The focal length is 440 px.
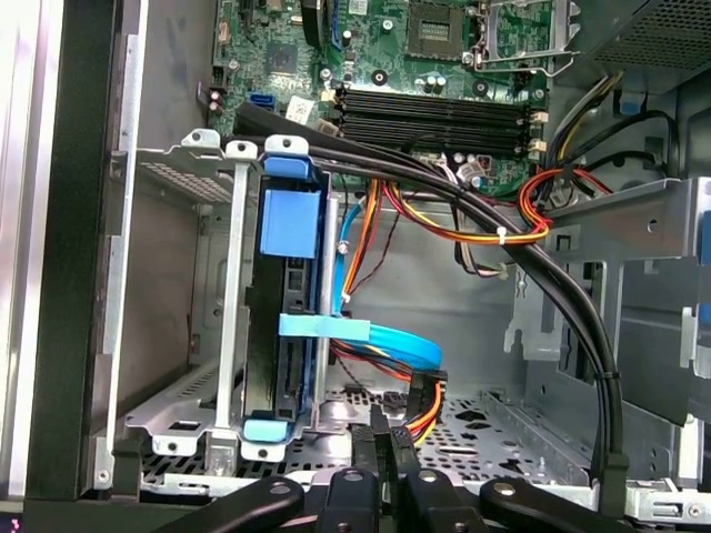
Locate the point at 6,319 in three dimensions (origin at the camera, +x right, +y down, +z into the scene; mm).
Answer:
(-124, 17, 154)

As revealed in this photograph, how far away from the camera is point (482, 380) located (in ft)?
1.105

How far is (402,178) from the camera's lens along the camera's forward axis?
0.834ft

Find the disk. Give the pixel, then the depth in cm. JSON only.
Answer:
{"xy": [263, 317], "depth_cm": 17.8}

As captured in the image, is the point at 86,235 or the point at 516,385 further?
the point at 516,385

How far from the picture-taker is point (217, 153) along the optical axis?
0.184 metres

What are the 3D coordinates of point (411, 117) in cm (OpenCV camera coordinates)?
(4.0, -11.0, 31.2)

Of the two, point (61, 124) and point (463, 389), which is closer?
point (61, 124)

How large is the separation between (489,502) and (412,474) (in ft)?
0.066

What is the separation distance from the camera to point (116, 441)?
163 mm

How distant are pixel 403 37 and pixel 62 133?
0.247 meters

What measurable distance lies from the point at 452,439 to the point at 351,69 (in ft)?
0.843

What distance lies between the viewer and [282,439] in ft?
0.568

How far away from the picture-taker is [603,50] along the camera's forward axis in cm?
28.1

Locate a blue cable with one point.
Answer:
[383, 338]

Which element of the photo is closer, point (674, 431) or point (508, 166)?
point (674, 431)

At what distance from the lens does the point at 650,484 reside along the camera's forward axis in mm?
174

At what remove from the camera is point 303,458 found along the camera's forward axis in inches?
7.18

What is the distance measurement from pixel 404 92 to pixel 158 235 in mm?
196
